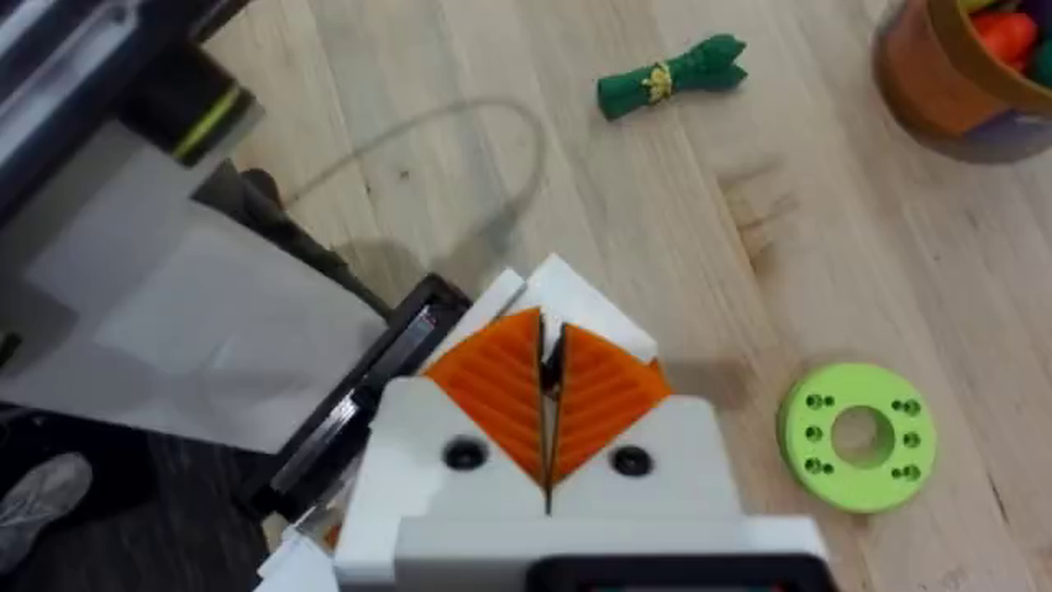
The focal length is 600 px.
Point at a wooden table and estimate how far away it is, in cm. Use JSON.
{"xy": [492, 99], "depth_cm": 42.1}
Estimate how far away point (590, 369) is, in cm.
16.4
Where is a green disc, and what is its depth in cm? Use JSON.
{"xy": [857, 436], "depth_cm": 38.0}
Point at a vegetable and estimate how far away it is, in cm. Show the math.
Location: (673, 74)
Endpoints: (596, 95), (735, 59)
Apparent span = √((735 - 596)² + (95 - 59)²) = 144 px
Physical span ≈ 9.3 cm
Depth = focal length · physical span / apparent span = 600 · 9.3 / 144 = 38.8 cm
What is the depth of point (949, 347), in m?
0.387
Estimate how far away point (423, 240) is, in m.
0.412
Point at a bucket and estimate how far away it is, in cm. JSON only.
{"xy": [964, 74], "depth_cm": 32.7}
